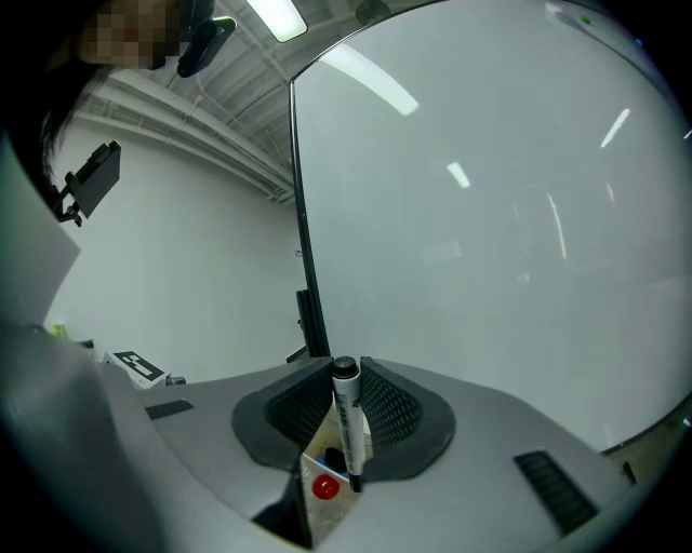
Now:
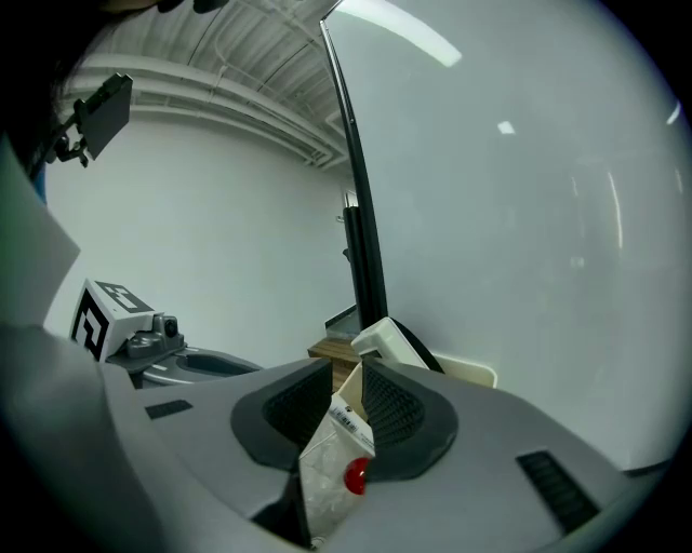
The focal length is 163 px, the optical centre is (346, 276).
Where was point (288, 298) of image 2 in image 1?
[247, 336]
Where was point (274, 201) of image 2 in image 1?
[234, 236]
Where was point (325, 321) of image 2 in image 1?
[287, 357]
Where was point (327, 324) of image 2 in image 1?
[288, 360]
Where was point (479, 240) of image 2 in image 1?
[388, 329]
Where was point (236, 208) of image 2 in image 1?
[195, 243]
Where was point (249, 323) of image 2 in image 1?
[208, 364]
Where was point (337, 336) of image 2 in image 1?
hidden
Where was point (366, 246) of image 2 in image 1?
[315, 322]
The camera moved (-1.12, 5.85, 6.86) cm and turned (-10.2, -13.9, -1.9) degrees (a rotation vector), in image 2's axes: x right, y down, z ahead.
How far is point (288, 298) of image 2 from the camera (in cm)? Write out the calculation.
Match in image 1: (247, 336)
Lens distortion: too large to triangulate
Depth by eye ≈ 157.7 cm
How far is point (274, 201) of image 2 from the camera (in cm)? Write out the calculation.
Match in image 1: (234, 236)
Lens distortion: too large to triangulate
Depth by eye ≈ 150.7 cm
